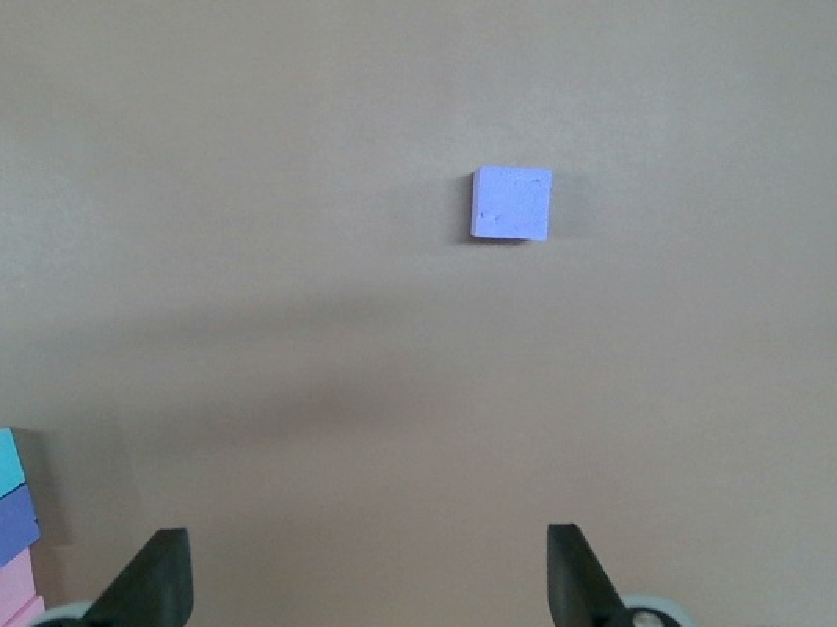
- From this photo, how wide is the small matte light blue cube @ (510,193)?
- Maybe 2.4 in.
